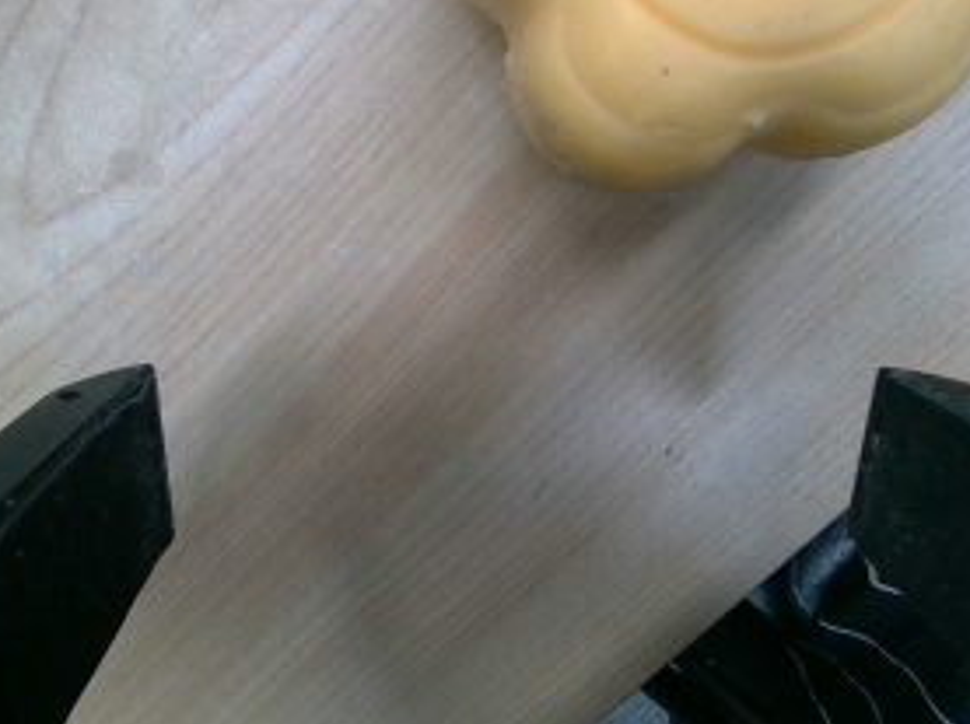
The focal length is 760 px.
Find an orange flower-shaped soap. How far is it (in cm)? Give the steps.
Pixel: (674, 64)
Edge pixels: (513, 78), (964, 78)
Apparent size = 964 - 513 = 451 px
Actual size: about 4.8 cm
Distance from the camera = focal length * actual size / apparent size = 760 * 4.8 / 451 = 8.1 cm
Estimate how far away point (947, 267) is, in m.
0.116
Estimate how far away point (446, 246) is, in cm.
11.4
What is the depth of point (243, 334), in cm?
11.7
